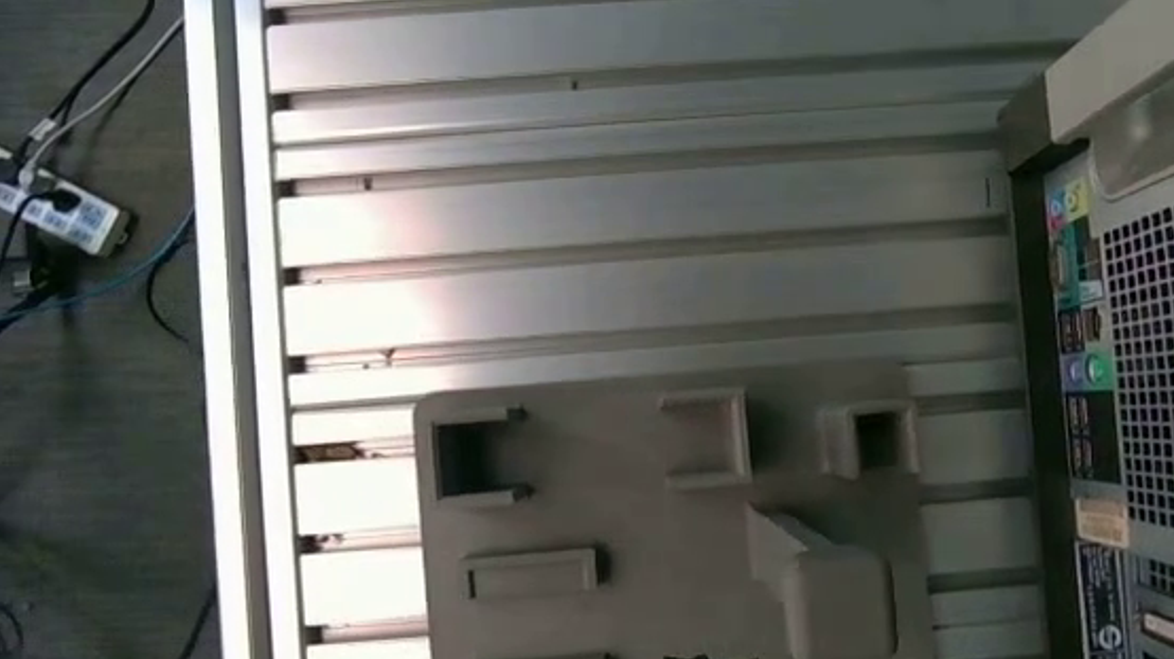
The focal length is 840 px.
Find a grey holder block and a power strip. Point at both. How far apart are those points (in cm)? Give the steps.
Grey holder block: at (621, 490), depth ≈ 36.6 cm
Power strip: at (62, 215), depth ≈ 117.5 cm
Offset across the image ≈ 87.4 cm
Depth offset = 117.5 - 36.6 = 80.9 cm
Distance = √(offset across the image² + depth offset²) = √(87.4² + 80.9²) = 119.1 cm
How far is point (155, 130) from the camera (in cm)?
121.7
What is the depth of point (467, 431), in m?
0.356
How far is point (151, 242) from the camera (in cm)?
120.8
